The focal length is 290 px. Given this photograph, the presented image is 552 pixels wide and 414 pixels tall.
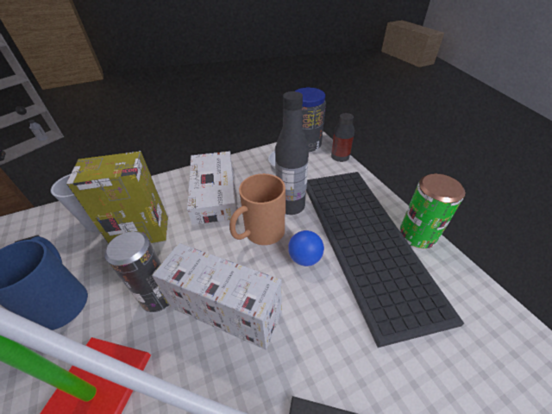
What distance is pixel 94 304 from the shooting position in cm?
44.8

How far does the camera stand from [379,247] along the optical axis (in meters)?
0.493

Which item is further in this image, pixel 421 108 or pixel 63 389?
pixel 421 108

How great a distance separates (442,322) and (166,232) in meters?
0.478

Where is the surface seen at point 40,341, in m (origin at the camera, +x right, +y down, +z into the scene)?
(-0.137, 0.079, 0.167)

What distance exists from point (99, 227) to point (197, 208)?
162 mm

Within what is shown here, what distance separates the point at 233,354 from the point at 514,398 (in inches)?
13.88

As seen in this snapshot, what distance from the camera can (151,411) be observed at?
347 millimetres

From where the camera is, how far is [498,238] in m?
1.343

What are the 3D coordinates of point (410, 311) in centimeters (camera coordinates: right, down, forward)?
(19.5, 15.1, 41.4)

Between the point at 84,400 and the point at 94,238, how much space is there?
0.290m

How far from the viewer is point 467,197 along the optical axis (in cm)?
154.6

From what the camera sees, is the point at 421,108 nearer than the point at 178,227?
No

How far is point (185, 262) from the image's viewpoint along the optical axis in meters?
0.386

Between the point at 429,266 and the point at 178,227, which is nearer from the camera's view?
the point at 429,266

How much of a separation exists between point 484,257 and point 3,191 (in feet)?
6.910

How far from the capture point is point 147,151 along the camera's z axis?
1929mm

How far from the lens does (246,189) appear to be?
0.504 m

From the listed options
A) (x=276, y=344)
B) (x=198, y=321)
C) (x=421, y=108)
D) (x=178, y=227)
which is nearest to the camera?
(x=276, y=344)

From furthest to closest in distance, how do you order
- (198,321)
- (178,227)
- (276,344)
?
1. (178,227)
2. (198,321)
3. (276,344)

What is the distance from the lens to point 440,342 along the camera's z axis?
15.59 inches

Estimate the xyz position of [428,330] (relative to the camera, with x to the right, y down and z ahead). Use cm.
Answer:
(21.0, 17.0, 39.4)

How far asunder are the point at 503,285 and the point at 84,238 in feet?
4.784
